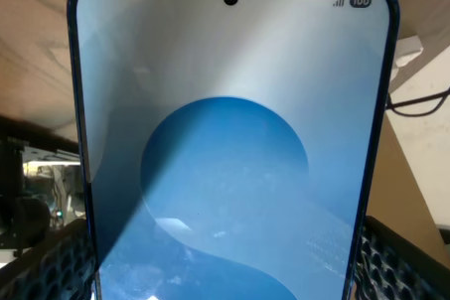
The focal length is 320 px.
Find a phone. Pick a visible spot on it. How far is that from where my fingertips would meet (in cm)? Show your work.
Where the fingertips would meet: at (212, 237), depth: about 9.5 cm
Phone: at (231, 64), depth: about 7.5 cm
Ahead = object depth - fingertip depth = 7.5 - 9.5 = -2.0 cm
Right of the fingertips: about 0.5 cm
Down from the fingertips: about -4.7 cm
Distance = sqrt(ahead^2 + right^2 + down^2) = sqrt((-2.0)^2 + 0.5^2 + (-4.7)^2) = 5.1 cm
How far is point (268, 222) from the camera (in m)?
0.085
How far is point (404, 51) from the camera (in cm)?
50.6
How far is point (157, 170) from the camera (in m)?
0.083
